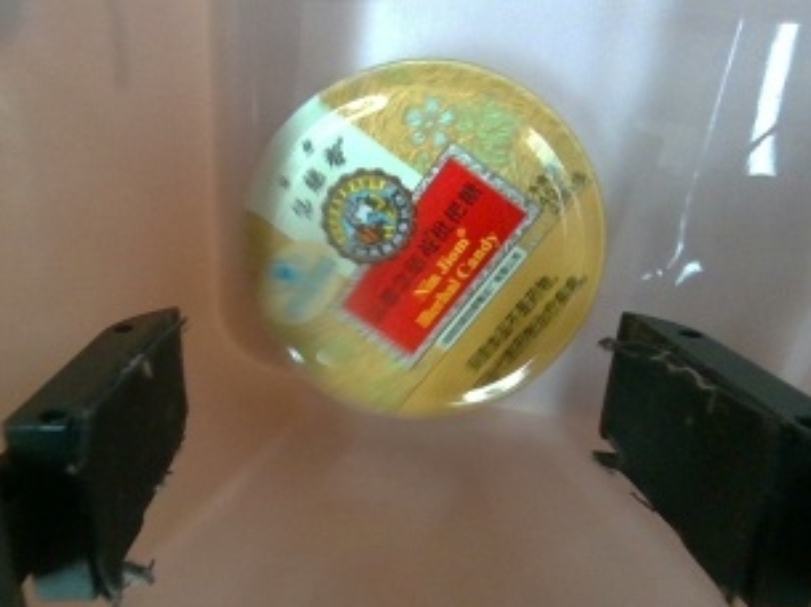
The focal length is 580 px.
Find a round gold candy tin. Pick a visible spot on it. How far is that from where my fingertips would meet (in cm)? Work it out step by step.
Where the fingertips would meet: pixel (381, 363), depth ≈ 11.2 cm
Round gold candy tin: pixel (426, 208), depth ≈ 12.2 cm
Forward = object depth - fingertip depth = 12.2 - 11.2 = 1.0 cm
Right of the fingertips ≈ 1.0 cm
Down from the fingertips ≈ -3.2 cm
Straight-line distance = sqrt(forward^2 + right^2 + down^2) = sqrt(1.0^2 + 1.0^2 + (-3.2)^2) = 3.5 cm
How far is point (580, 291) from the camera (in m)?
0.123
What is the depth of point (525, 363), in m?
0.131
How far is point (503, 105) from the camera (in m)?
0.113
